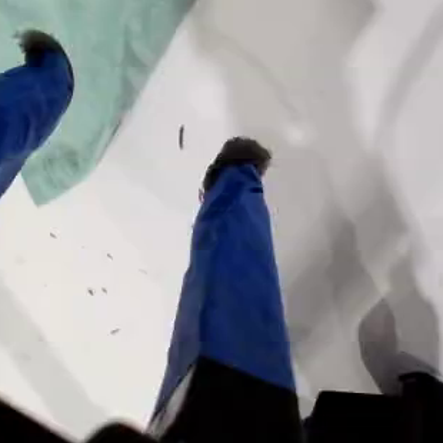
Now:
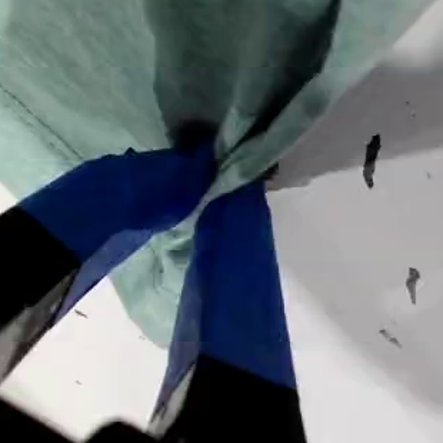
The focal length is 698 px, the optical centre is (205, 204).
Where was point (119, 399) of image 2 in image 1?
[71, 288]
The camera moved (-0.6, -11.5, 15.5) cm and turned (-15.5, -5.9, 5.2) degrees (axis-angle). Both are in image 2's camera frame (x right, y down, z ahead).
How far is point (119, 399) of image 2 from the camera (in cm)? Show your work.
In image 1: (71, 288)
Lens distortion: small
Without the rotation = (71, 288) rotated by (15.5, 5.9, -5.2) degrees = (144, 107)
Parallax in y = 107 - 399 = -292 px
Pixels from centre = 107 - 204 = -97 px
Depth = (focal length * move down - pixels from centre * move ahead) / parallax = (698 * (-11.5) - (-97) * 15.5) / (-292) = (-8027 - (-1503.5)) / (-292) = -6523.5 / (-292) = 22.3 cm
